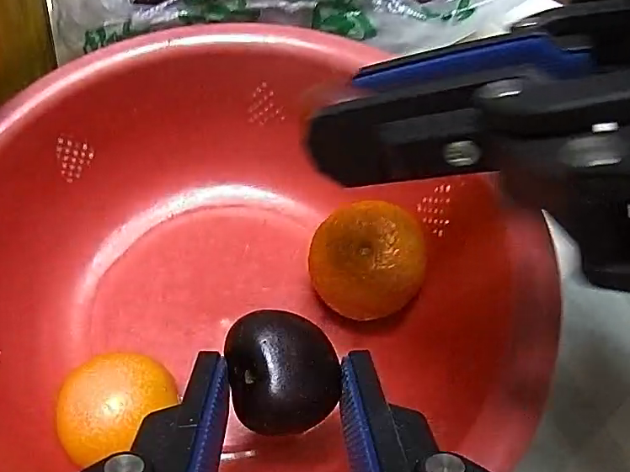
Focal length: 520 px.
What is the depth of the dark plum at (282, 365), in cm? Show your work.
Real size: about 3.0 cm
Opposite edges: (274, 309), (294, 434)
Size in pixels = sqrt((294 - 274)^2 + (434 - 309)^2) = 127 px
Depth = focal length * real size / size in pixels = 520 * 3.0 / 127 = 12.3 cm
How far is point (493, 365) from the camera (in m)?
0.119
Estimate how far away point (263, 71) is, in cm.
19.0
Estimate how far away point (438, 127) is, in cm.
8.7
